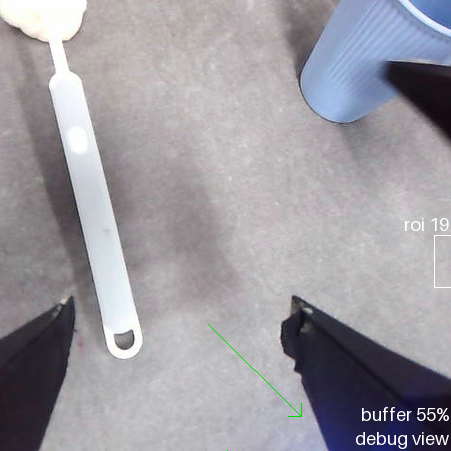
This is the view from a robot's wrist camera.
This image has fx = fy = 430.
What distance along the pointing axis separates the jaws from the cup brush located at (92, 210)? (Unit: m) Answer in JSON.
{"result_m": 0.120}
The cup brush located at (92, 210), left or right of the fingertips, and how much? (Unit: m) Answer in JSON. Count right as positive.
{"right_m": -0.051}
